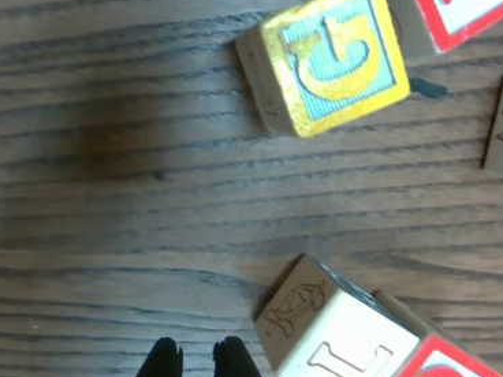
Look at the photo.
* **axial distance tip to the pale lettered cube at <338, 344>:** 0.021 metres.
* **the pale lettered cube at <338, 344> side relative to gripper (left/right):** Right.
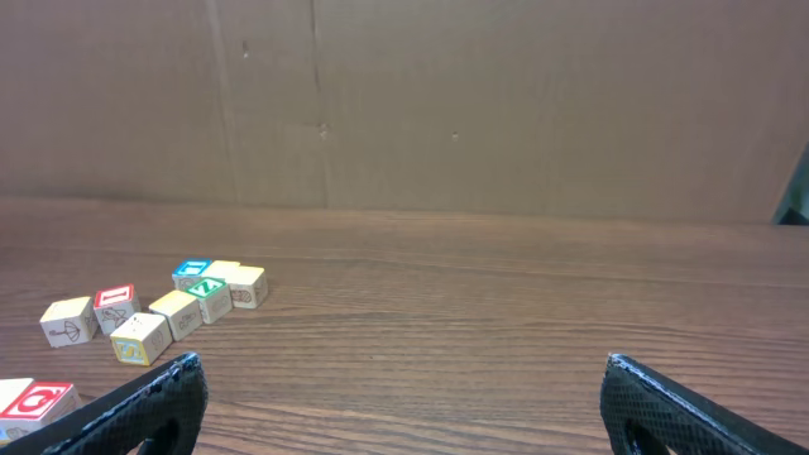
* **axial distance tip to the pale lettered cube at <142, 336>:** 0.192 metres.
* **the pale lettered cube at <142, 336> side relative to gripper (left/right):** Left.
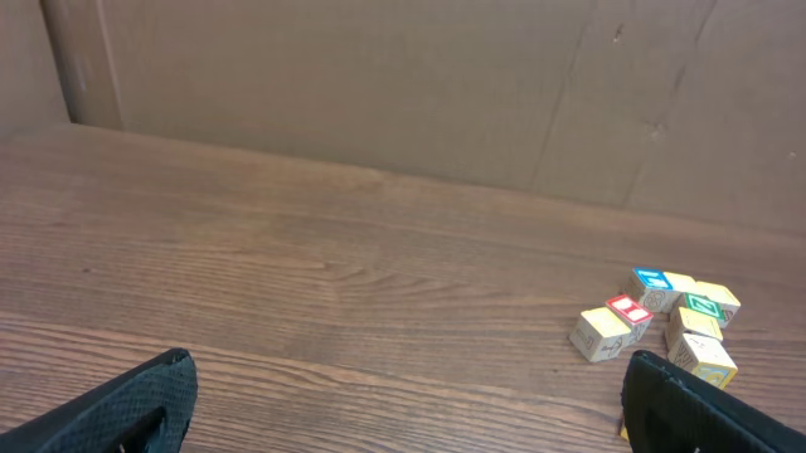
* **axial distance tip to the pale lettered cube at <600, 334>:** 0.181 metres.
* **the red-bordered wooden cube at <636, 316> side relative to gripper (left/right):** Right.
